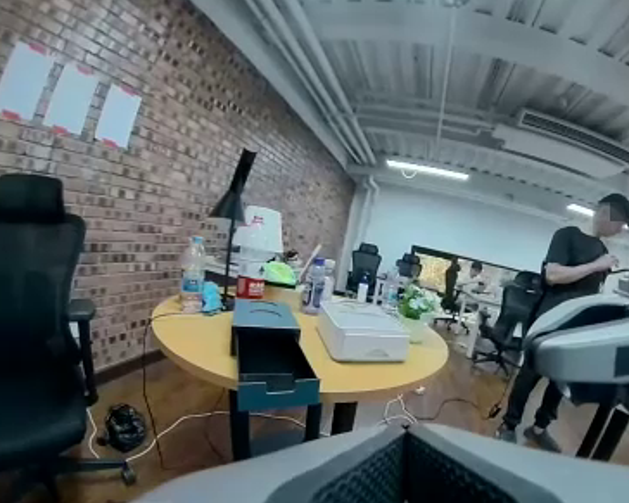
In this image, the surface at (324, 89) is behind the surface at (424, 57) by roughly 0.54 meters.
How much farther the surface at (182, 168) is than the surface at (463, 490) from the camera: 1.69 meters.
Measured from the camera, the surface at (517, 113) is 2.02 meters away.
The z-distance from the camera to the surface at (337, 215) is 4.38 meters.
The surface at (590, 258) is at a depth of 0.85 meters.
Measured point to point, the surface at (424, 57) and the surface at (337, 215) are 2.72 meters apart.
